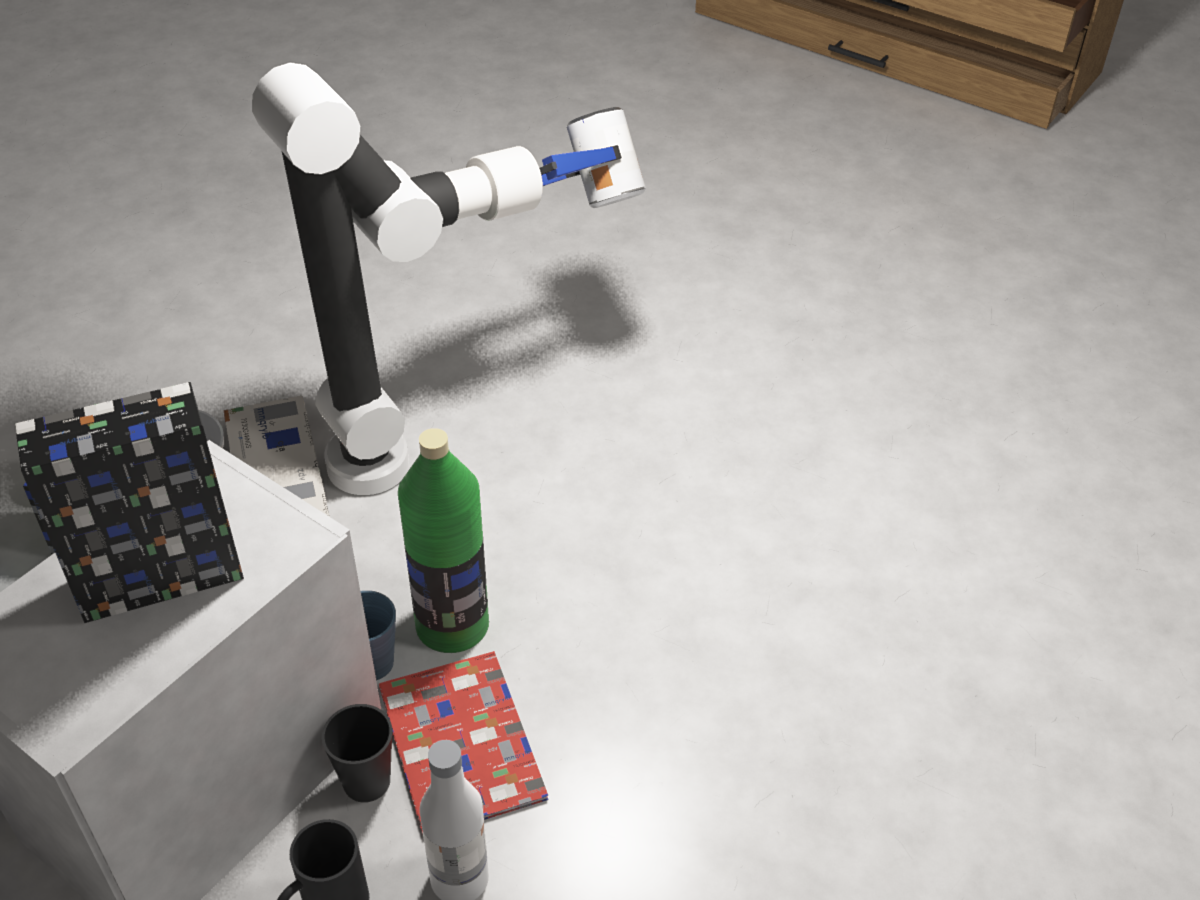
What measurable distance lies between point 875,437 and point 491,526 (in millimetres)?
543

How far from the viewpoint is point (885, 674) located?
5.185 feet

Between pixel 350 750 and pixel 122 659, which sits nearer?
pixel 122 659

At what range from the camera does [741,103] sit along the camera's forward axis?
2.466 m

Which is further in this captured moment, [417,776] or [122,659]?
[417,776]

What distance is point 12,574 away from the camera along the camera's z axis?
1668mm

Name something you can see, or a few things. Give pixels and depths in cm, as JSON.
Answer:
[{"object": "book", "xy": [471, 721], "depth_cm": 151.7}, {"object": "bottle", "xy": [453, 827], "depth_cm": 127.2}]

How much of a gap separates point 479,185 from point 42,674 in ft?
2.388

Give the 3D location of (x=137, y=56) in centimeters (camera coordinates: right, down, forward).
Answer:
(-87.0, -74.0, 255.5)

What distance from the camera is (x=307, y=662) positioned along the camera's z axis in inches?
52.71

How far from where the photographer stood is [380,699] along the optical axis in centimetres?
154.7

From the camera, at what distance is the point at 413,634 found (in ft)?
5.289

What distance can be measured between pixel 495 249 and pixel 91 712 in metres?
1.162

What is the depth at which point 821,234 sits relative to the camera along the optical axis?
7.174 ft

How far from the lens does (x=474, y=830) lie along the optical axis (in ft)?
4.235

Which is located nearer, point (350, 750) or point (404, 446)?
point (350, 750)

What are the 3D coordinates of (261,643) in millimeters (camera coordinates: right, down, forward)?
(-314, 179, 1259)

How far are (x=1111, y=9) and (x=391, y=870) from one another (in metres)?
1.934
